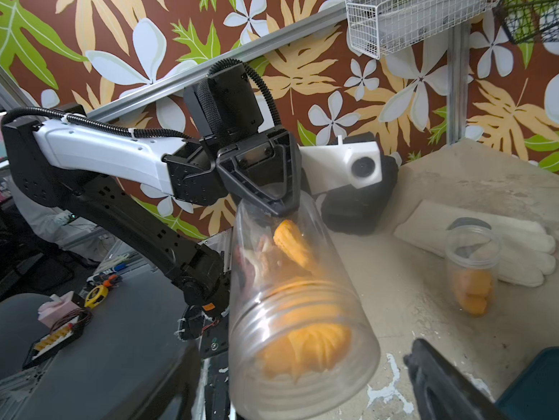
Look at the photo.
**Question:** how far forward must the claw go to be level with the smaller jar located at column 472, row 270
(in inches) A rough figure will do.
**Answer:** Around 8 inches to go.

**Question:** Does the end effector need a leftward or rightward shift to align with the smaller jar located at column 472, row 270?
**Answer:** I'd say right.

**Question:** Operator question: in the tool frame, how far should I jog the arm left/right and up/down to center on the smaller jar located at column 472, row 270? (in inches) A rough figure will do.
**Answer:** It's 9 inches right and 5 inches down in the gripper's frame.

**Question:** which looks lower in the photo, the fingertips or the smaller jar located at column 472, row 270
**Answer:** In the photo, the fingertips appear lower than the smaller jar located at column 472, row 270.

